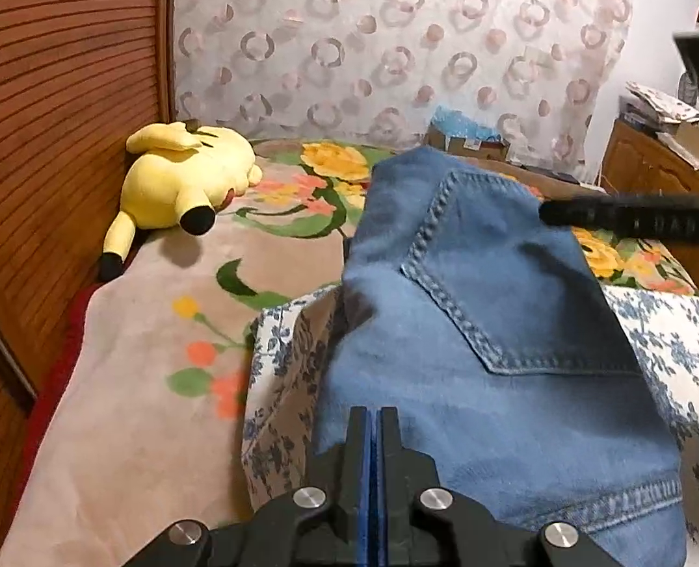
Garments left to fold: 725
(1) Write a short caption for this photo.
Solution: Gripper by folded denim on a bed
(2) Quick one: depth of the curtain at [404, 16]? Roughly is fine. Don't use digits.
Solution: one hundred forty-six centimetres
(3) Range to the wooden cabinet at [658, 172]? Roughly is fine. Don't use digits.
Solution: one hundred forty-four centimetres
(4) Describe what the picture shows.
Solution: A black gripper is in front of a piece of blue denim on a bed with floral bedding, with a yellow plush toy lying to the left and a patterned curtain behind.
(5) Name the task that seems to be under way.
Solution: Handling or folding denim clothing
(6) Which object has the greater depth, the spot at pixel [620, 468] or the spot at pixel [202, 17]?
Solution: the spot at pixel [202, 17]
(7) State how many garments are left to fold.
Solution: There are 725 garments left to fold.
